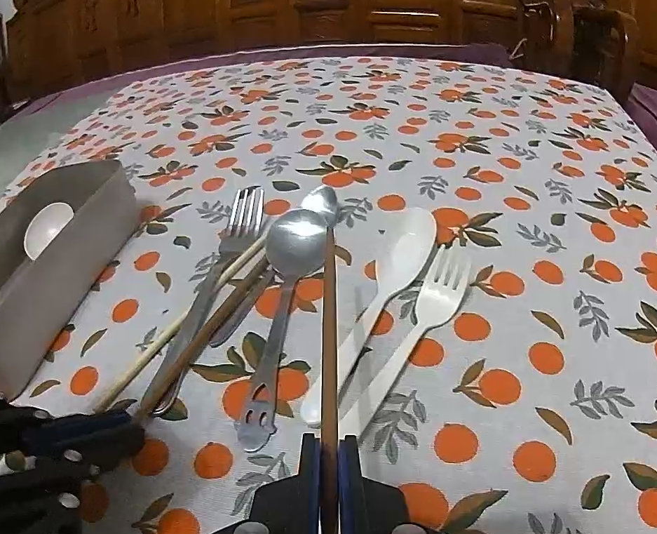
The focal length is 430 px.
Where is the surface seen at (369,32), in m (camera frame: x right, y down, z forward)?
(0.119, -0.714, 1.165)

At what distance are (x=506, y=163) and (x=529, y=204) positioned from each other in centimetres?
6.5

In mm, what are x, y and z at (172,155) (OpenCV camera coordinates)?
(-166, -125, 438)

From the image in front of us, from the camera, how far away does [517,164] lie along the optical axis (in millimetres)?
361

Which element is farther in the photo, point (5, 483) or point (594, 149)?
point (594, 149)

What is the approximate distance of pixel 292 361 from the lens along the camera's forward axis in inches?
8.81

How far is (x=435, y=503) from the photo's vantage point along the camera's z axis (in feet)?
0.525

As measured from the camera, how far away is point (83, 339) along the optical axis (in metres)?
0.252

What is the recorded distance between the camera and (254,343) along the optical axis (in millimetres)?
236

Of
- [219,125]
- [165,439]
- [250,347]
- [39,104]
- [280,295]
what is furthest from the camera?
[39,104]

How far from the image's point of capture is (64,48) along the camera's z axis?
4.638 ft

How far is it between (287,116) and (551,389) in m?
0.397

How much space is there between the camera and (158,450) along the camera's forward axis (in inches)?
7.48

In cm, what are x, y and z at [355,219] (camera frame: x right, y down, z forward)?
(1.9, -3.4, 31.1)

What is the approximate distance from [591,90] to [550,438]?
1.962ft

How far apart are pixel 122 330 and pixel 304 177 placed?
0.633 ft

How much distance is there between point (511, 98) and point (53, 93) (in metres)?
1.831

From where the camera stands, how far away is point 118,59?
139.8cm

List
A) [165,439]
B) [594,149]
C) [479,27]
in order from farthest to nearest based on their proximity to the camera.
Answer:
1. [479,27]
2. [594,149]
3. [165,439]

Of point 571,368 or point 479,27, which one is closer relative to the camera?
point 571,368

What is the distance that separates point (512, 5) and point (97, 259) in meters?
1.254

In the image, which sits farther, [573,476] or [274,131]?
[274,131]

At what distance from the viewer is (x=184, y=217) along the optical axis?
13.44 inches
